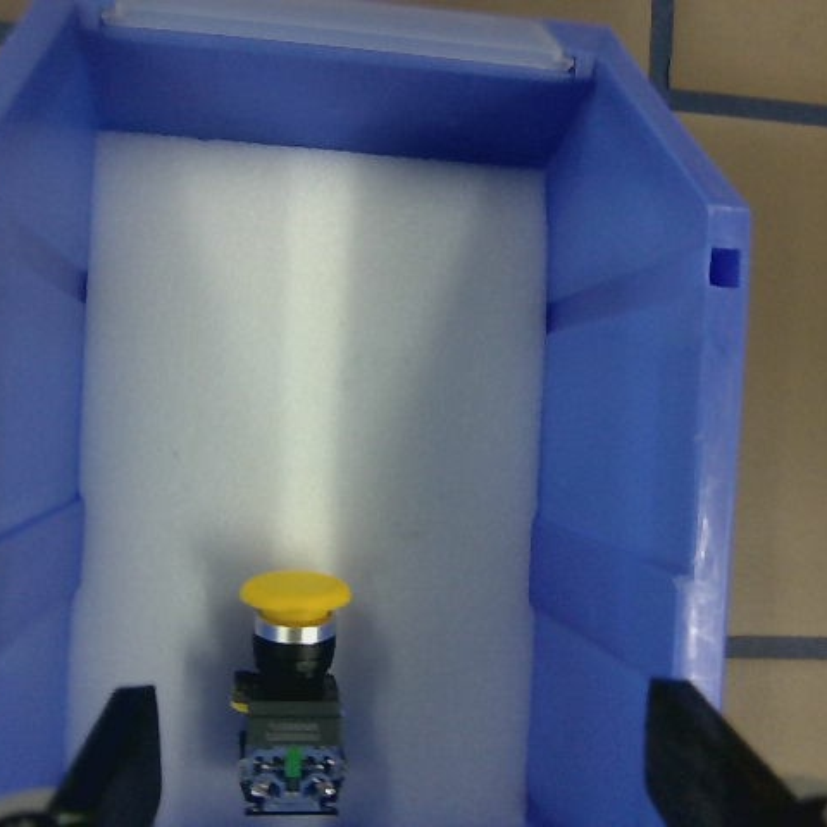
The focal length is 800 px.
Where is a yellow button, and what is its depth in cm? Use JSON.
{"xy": [292, 598], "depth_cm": 27.5}
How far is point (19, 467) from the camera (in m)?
0.229
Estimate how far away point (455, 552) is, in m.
0.309
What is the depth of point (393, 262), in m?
0.308
